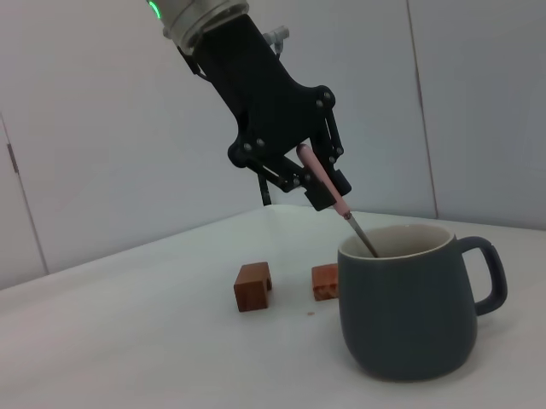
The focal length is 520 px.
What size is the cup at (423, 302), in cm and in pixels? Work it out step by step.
True span ≈ 12.7 cm
Endpoints: (339, 302), (503, 302)
Span in the image = 503 − 339 = 164 px
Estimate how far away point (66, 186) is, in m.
0.83
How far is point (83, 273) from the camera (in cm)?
78.1
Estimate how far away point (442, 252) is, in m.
0.33
